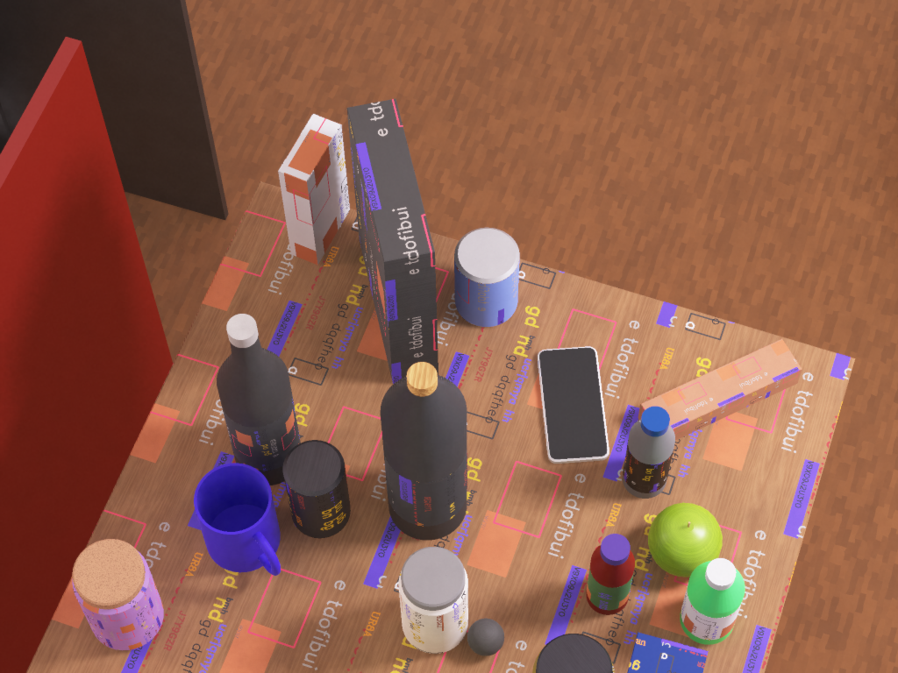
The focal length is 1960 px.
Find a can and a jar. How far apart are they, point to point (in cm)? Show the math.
Can: pixel (486, 277), depth ≈ 220.0 cm
Jar: pixel (434, 599), depth ≈ 198.4 cm
Offset in the image plane ≈ 33.8 cm
Depth offset = 220.0 - 198.4 = 21.6 cm
Distance = sqrt(offset in the image plane^2 + depth offset^2) = sqrt(33.8^2 + 21.6^2) = 40.1 cm
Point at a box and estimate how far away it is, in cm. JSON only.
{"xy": [394, 237], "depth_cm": 203.2}
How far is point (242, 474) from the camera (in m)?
2.114
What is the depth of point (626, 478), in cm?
217.3
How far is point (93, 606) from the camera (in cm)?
200.4
